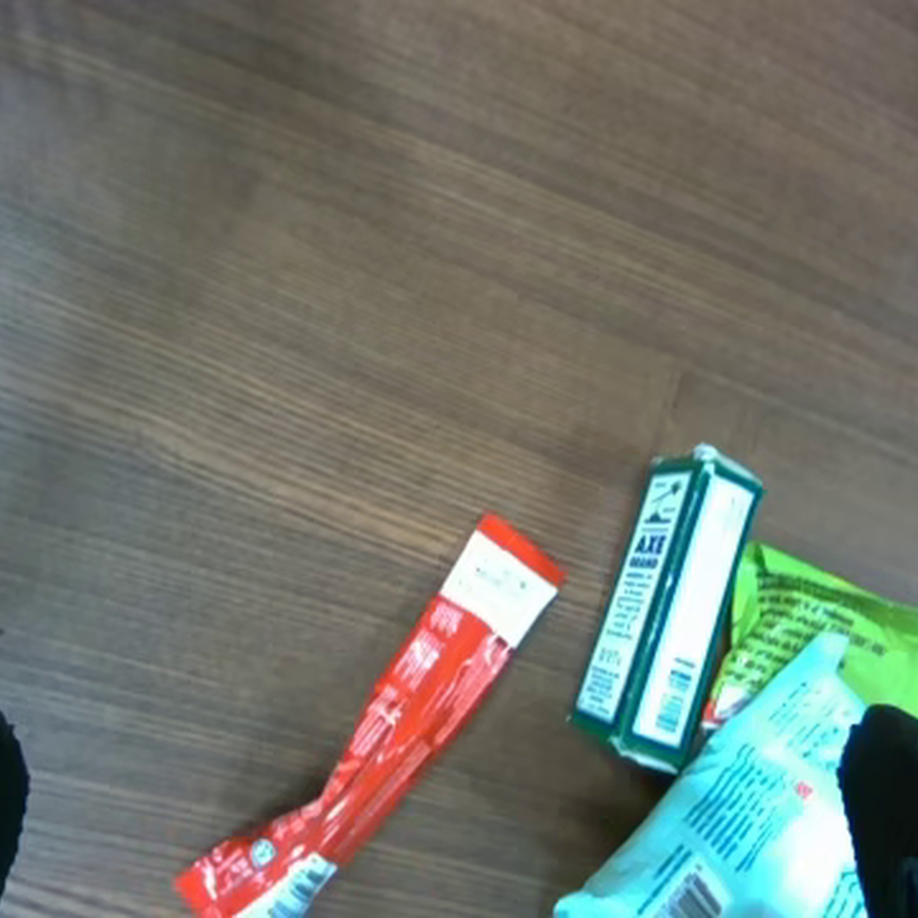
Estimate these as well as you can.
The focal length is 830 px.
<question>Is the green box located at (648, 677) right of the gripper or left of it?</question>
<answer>right</answer>
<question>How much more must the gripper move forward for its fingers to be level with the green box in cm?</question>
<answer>12.5 cm</answer>
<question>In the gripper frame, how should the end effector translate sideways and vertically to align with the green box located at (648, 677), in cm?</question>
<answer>right 6.4 cm, down 9.6 cm</answer>
